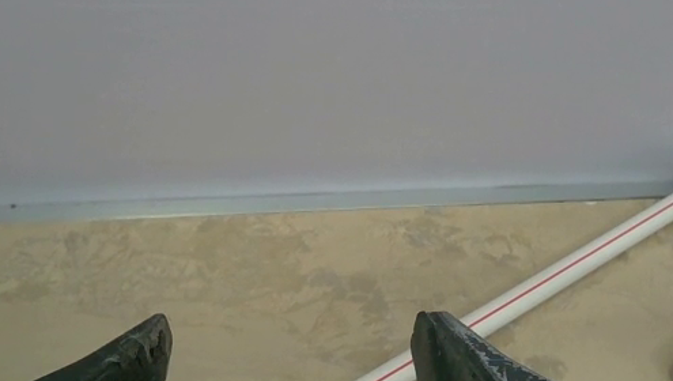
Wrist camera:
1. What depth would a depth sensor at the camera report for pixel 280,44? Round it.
48 cm.
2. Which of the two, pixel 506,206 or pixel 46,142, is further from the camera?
Pixel 506,206.
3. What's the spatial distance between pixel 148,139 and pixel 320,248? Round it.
19 cm.
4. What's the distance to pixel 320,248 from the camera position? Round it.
58 cm.
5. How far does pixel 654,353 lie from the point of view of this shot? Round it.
54 cm.
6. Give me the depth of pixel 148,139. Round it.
54 cm.
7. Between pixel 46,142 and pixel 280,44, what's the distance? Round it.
24 cm.
